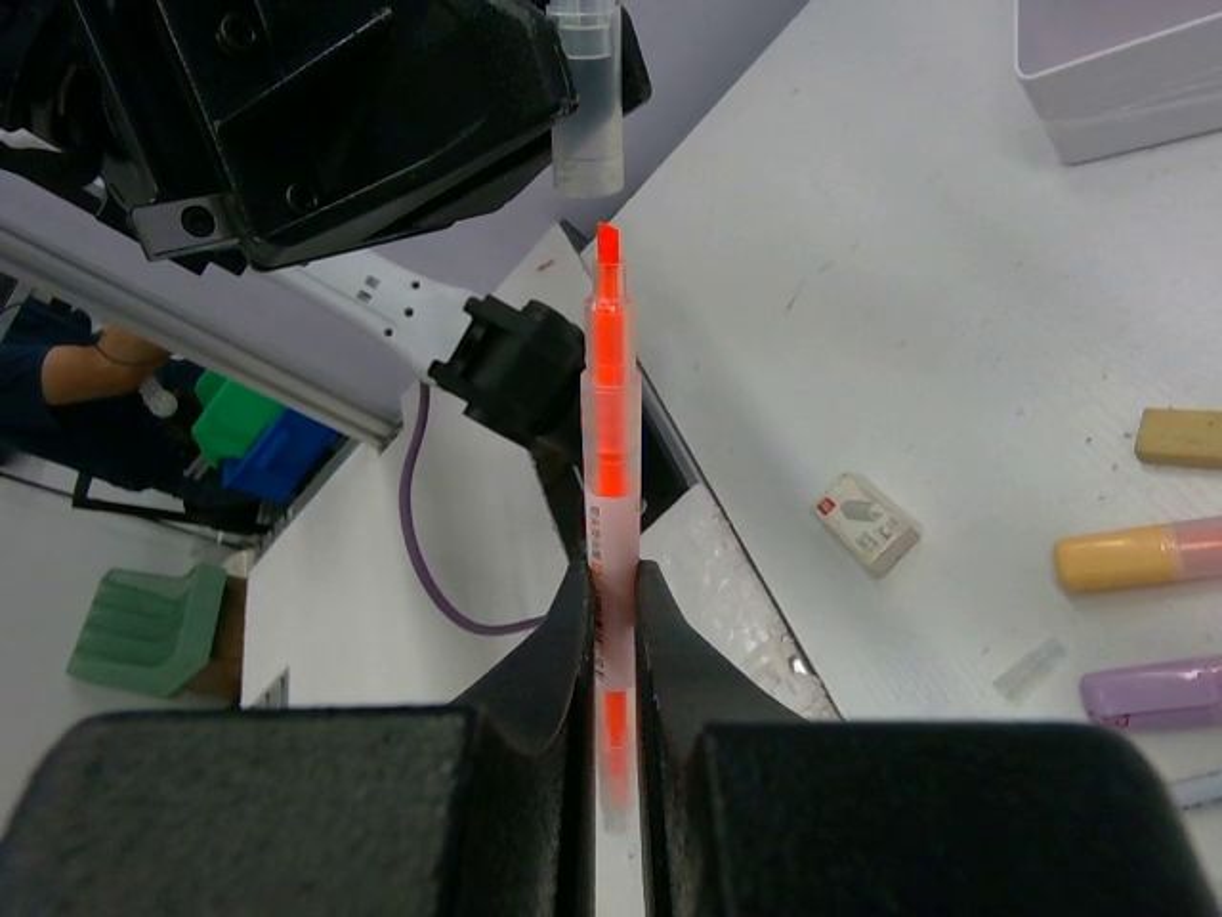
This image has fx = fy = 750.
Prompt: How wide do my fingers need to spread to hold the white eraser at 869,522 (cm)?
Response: ~3.3 cm

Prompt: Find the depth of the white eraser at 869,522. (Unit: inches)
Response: ~15.4 in

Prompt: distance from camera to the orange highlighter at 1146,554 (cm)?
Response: ~30.2 cm

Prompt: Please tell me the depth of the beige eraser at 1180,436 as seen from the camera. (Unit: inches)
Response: ~12.3 in

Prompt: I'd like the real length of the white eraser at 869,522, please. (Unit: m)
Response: ~0.055 m

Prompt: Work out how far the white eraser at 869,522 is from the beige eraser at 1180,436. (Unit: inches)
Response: ~5.5 in

